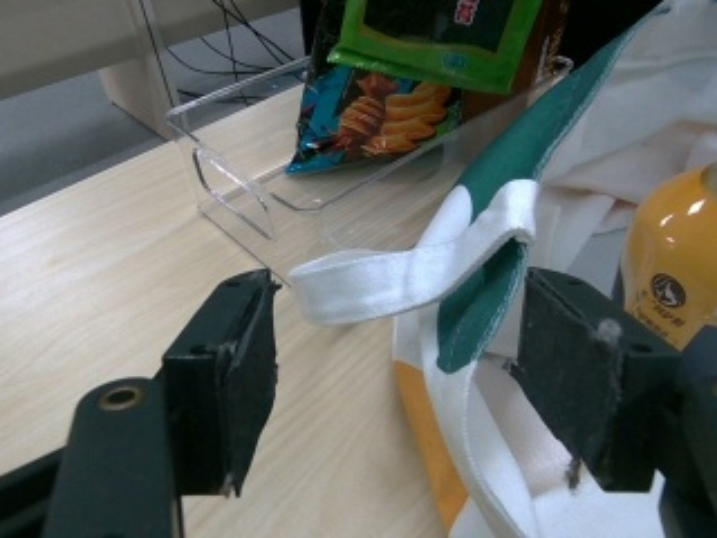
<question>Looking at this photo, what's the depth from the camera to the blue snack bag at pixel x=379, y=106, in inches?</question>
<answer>13.4 inches</answer>
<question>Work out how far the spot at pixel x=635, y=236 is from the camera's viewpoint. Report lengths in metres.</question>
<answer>0.161 metres</answer>
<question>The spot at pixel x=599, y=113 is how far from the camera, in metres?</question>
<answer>0.270 metres</answer>
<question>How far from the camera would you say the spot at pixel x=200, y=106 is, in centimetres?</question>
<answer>33.1 centimetres</answer>
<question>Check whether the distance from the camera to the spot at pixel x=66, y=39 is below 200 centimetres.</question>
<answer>yes</answer>
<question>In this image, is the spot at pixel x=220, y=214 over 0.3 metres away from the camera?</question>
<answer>yes</answer>
